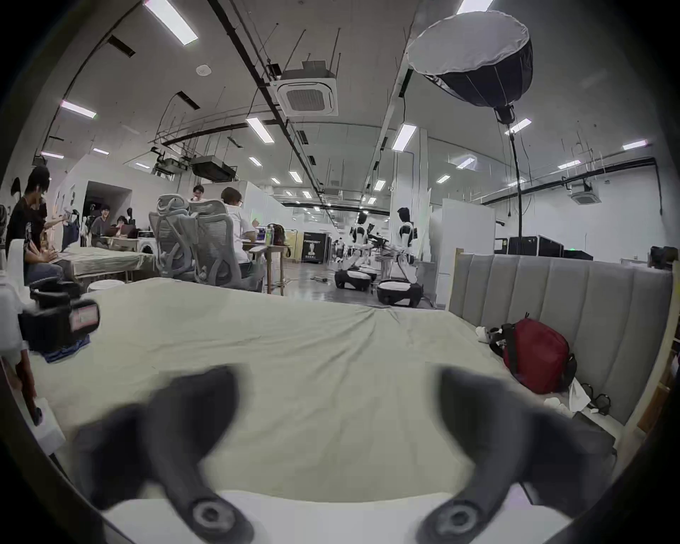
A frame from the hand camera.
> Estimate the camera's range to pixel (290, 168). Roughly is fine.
approximately 6.9 meters
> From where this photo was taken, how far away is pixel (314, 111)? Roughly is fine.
approximately 2.8 meters
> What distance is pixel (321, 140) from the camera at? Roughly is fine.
approximately 6.3 meters
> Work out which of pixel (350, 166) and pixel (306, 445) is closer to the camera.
pixel (306, 445)
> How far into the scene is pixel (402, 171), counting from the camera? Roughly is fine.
approximately 5.6 meters
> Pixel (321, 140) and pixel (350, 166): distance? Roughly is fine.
approximately 1.7 meters
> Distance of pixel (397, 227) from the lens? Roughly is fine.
approximately 3.0 meters
